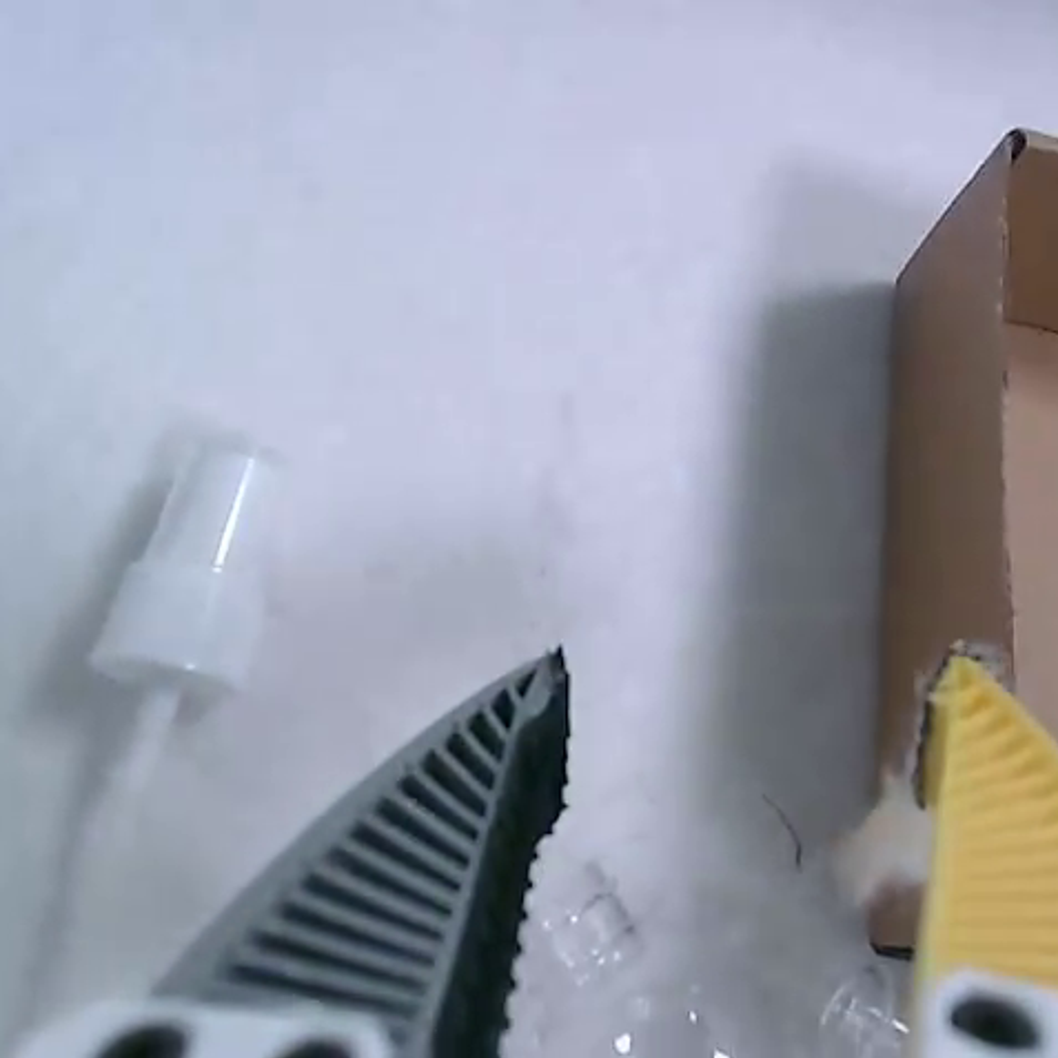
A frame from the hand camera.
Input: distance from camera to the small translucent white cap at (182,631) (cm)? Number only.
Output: 17.0
